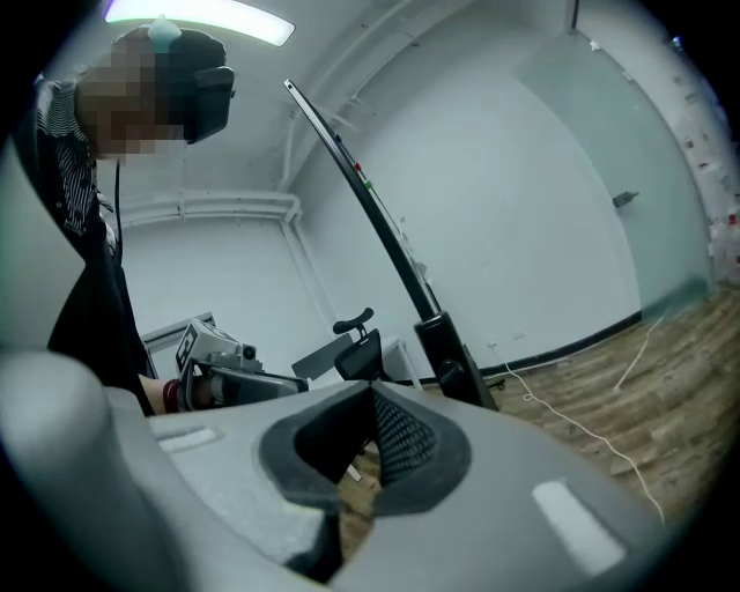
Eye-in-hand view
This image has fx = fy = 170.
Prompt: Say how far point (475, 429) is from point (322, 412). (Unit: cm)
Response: 6.7 cm

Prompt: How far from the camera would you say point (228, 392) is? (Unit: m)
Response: 0.124 m

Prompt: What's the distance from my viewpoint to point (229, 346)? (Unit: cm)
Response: 18.0 cm

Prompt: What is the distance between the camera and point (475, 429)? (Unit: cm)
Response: 5.6 cm

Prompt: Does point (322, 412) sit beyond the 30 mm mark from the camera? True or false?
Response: true

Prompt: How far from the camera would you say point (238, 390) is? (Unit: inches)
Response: 4.8 in

